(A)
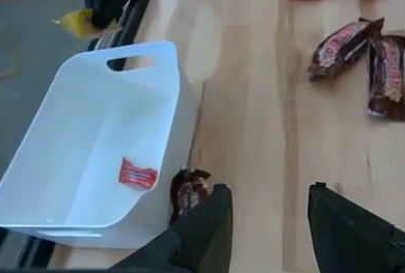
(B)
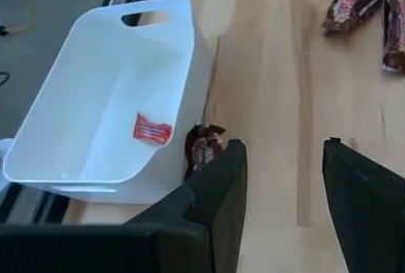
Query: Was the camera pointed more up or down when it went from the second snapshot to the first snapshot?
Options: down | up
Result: up
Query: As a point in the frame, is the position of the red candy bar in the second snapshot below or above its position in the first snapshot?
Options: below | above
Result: above
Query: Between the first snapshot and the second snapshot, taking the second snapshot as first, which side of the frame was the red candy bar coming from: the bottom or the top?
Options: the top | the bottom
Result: the top
